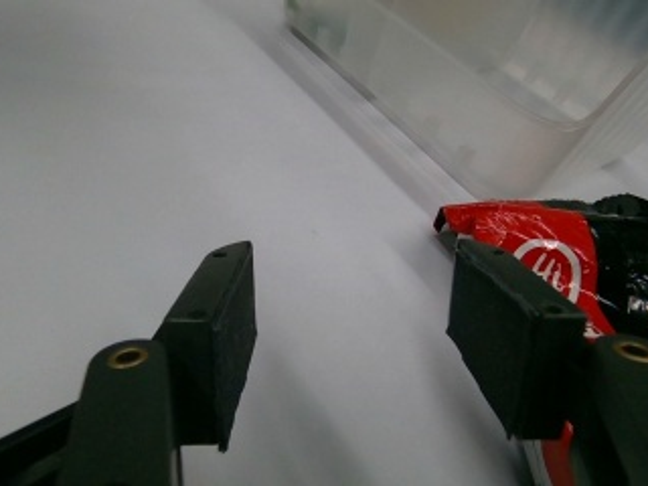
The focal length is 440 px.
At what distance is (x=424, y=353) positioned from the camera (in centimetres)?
15.8

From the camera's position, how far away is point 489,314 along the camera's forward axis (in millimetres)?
85

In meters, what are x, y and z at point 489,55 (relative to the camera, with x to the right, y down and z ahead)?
(0.111, -0.126, 0.296)

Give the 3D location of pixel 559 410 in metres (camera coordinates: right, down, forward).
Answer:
(0.040, 0.028, 0.075)

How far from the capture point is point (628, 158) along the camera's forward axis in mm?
266

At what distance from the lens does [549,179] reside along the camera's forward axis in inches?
7.93

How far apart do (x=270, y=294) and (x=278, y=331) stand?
0.050ft

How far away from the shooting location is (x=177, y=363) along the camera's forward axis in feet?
0.232

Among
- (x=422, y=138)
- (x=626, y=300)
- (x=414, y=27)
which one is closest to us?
(x=626, y=300)

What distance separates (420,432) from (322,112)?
17.3 centimetres

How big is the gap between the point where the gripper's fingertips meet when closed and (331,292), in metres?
0.057

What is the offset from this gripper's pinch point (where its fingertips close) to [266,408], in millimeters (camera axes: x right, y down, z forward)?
(-25, 45, 23)

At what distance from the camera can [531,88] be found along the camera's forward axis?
30.4 centimetres

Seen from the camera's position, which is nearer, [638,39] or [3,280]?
[3,280]

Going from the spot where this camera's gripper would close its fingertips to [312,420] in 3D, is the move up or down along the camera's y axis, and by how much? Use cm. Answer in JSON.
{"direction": "down", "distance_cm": 4.8}

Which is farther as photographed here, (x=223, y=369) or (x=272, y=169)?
(x=272, y=169)

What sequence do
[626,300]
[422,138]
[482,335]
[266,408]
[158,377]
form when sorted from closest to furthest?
[158,377], [482,335], [266,408], [626,300], [422,138]

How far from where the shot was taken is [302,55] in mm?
283

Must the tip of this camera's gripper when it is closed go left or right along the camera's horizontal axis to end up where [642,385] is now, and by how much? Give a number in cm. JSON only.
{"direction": "right", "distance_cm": 3.5}

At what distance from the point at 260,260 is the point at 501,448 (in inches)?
4.14

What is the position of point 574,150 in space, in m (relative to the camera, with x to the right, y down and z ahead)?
(0.106, -0.039, 0.187)

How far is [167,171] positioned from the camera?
195 mm

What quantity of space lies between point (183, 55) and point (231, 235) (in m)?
0.144

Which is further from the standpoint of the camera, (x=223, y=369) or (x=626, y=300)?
(x=626, y=300)

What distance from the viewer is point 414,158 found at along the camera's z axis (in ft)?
0.761

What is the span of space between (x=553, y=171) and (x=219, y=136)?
15.6 cm

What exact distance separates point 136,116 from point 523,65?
0.837 ft
